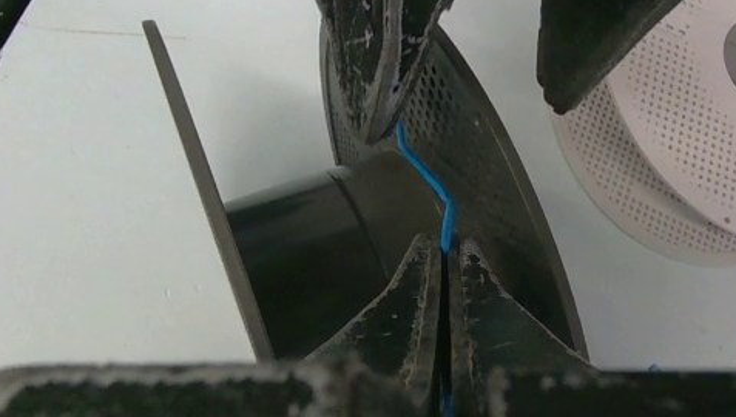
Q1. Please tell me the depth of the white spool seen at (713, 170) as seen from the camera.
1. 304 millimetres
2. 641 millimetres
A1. 1.

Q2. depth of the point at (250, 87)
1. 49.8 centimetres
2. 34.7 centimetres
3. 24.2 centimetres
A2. 2.

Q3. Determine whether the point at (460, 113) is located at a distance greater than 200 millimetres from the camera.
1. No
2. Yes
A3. 1.

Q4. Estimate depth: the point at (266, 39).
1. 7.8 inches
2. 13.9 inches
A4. 2.

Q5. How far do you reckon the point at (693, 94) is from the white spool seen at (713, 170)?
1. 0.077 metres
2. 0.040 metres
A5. 2.

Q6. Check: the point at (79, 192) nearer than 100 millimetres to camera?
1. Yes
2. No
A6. 2.

